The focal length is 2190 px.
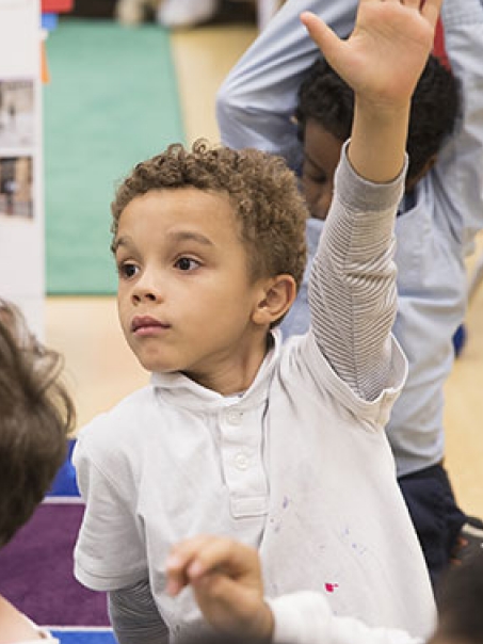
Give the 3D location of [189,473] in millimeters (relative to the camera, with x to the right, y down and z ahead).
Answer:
(-50, 147, 2113)

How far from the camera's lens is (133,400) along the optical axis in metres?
2.22

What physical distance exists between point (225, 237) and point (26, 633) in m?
0.54

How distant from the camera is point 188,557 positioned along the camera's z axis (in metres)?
1.53

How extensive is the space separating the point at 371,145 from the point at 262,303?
27cm

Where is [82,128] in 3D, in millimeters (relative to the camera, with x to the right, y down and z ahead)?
(-535, -651, 7349)

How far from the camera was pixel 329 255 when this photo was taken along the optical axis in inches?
83.5

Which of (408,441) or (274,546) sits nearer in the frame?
(274,546)

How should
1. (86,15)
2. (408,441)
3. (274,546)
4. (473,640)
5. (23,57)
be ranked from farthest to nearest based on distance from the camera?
(86,15) → (23,57) → (408,441) → (274,546) → (473,640)

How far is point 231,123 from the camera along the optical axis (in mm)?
3037

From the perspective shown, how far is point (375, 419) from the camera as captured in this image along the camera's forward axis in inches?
86.0

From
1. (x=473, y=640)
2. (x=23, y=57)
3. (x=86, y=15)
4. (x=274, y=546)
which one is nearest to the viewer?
(x=473, y=640)

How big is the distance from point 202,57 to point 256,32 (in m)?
0.56

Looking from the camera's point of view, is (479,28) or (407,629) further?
(479,28)

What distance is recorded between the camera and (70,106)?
779 centimetres

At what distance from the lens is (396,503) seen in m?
2.18

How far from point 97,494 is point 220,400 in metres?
0.16

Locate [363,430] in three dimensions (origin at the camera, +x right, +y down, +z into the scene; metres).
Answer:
(0.12, 0.11, 2.19)

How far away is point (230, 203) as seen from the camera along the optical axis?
218 cm

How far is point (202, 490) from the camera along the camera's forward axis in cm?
210

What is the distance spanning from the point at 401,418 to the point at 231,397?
747mm

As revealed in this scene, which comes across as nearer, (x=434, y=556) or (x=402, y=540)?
(x=402, y=540)

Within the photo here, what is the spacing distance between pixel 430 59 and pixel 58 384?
107 centimetres
